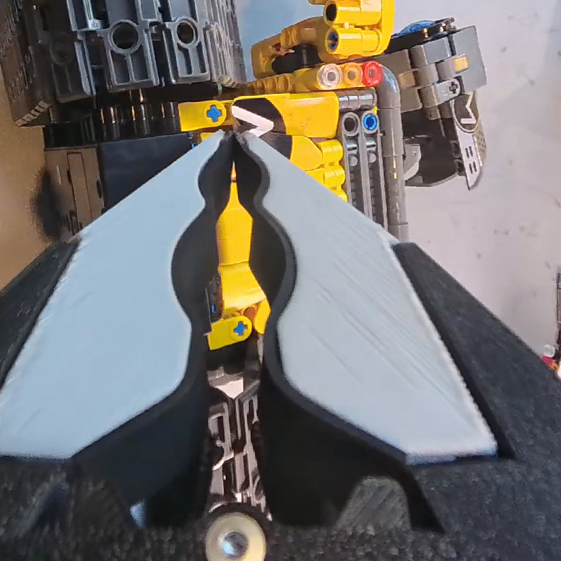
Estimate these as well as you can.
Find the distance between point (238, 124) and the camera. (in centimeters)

approximately 15.2 centimetres

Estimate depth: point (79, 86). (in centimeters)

approximately 11.9 centimetres

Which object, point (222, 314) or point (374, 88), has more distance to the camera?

point (374, 88)

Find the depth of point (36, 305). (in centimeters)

approximately 8.2 centimetres

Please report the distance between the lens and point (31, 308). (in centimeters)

approximately 8.1 centimetres

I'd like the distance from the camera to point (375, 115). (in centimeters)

approximately 17.6 centimetres

